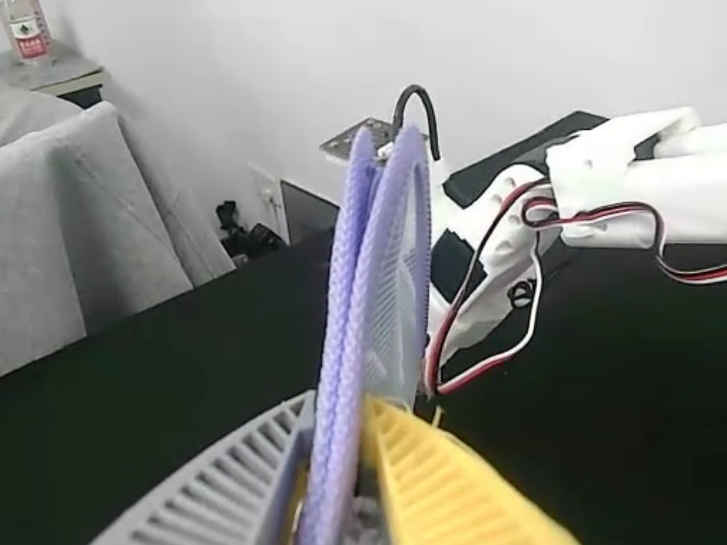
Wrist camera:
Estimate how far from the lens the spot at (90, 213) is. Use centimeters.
72.4 cm

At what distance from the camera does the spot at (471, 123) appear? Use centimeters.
111.9 cm

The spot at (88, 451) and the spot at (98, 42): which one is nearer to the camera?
the spot at (88, 451)

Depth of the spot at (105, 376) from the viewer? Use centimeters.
59.0 cm

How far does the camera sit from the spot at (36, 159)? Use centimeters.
66.6 cm

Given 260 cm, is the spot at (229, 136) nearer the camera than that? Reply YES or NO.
YES

